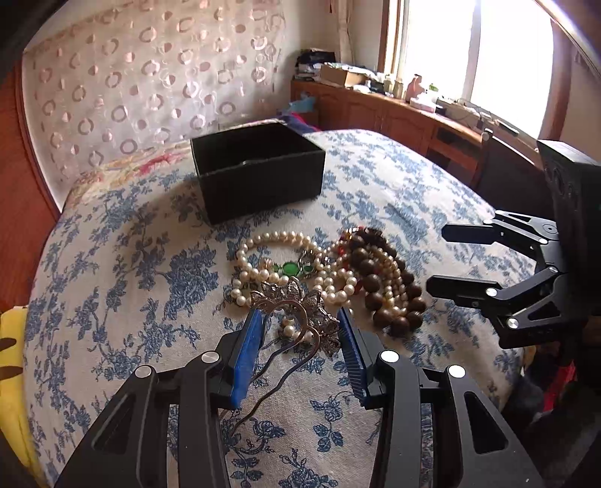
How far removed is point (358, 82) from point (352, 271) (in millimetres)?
1863

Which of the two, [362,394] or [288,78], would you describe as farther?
[288,78]

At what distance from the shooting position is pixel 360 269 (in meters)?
0.17

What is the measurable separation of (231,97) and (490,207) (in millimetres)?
2104

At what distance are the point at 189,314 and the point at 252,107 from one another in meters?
2.18

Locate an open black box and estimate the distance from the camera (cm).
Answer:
(259, 169), 19.9 cm

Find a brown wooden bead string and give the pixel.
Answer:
[379, 278]

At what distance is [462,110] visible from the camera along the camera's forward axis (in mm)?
1023

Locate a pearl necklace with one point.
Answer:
[278, 263]

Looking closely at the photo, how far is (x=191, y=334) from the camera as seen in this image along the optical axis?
14.4cm

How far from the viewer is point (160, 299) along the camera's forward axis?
0.16 meters

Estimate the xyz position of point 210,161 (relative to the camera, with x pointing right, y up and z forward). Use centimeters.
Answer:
(-11.9, 12.5, 27.4)

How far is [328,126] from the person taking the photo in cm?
171.7

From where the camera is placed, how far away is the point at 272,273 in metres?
0.17

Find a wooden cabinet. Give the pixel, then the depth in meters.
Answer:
[394,113], 1.174 meters

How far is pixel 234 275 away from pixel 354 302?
96mm

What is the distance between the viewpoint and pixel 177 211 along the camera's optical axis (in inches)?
9.23

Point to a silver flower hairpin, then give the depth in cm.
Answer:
(296, 304), 12.8 cm

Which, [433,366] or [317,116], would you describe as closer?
[433,366]

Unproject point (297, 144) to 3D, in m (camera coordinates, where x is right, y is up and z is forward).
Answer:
(-0.004, 0.137, 0.263)

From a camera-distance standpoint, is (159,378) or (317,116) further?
(317,116)

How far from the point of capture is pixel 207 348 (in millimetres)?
138
